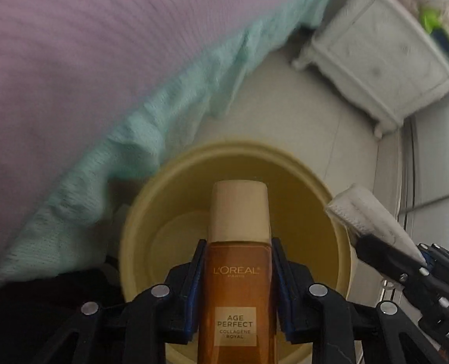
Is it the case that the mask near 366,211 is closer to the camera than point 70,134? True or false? False.
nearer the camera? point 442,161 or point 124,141 Point 124,141.
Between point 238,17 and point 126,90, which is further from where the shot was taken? Point 238,17 lies farther out.
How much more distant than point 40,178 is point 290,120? Roughly 58.7cm farther from the camera.
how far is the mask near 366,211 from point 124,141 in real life roughly 16.6cm
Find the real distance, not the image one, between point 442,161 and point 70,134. I get 85.9cm.
